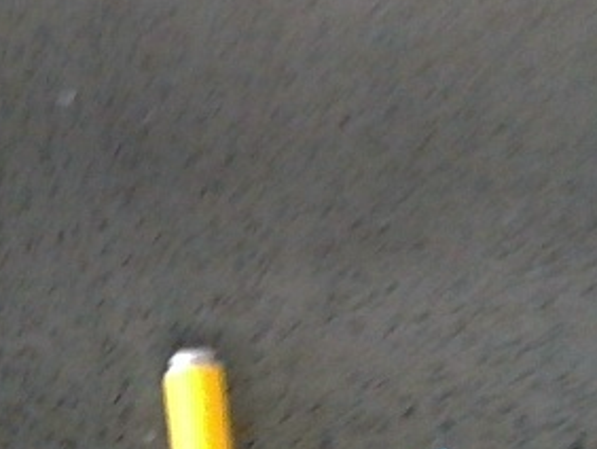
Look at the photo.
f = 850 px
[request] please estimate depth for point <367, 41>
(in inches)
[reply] 11.6 in
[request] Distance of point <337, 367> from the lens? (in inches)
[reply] 10.0 in
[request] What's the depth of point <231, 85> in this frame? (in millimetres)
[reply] 282 mm
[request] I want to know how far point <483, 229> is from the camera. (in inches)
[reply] 10.8 in
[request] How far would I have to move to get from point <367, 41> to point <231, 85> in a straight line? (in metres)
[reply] 0.051 m
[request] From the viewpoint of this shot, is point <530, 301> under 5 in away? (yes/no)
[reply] No
